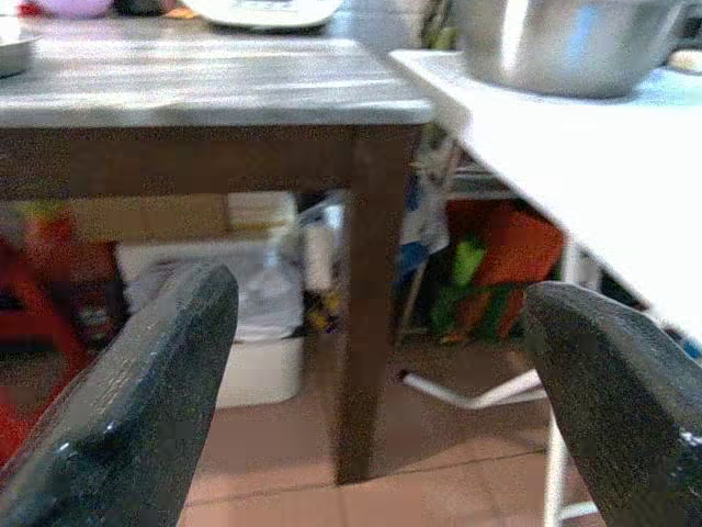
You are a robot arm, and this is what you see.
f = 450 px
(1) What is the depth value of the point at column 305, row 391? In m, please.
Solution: 1.012 m.
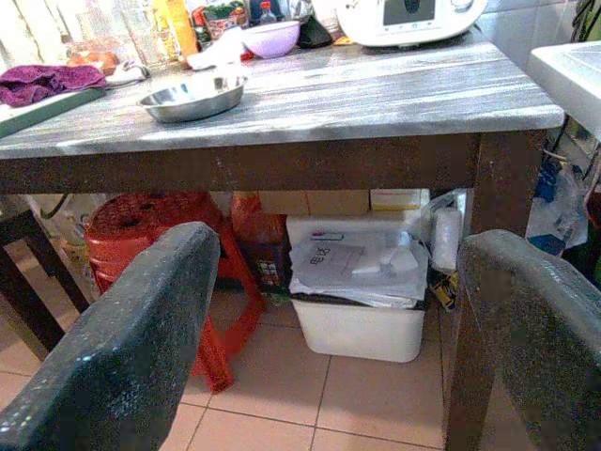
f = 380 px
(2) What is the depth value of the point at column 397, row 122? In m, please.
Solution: 0.387 m.
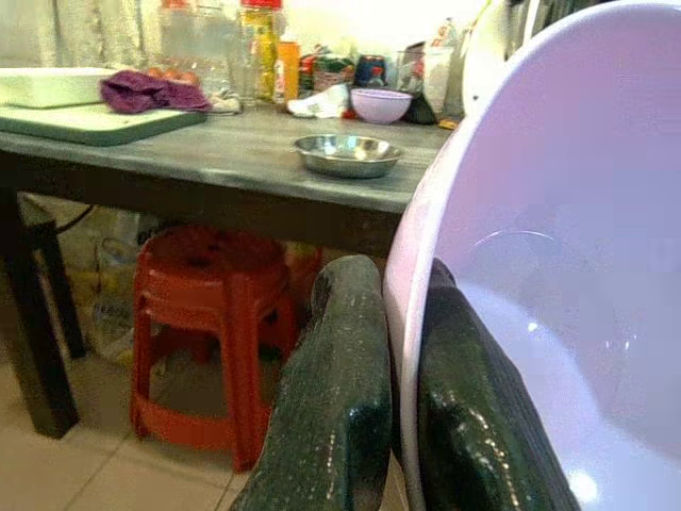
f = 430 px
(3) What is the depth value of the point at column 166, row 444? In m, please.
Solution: 1.014 m.
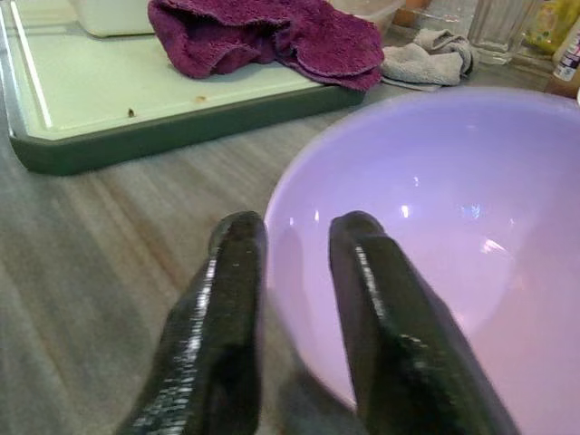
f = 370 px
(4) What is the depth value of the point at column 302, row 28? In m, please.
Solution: 0.334 m.
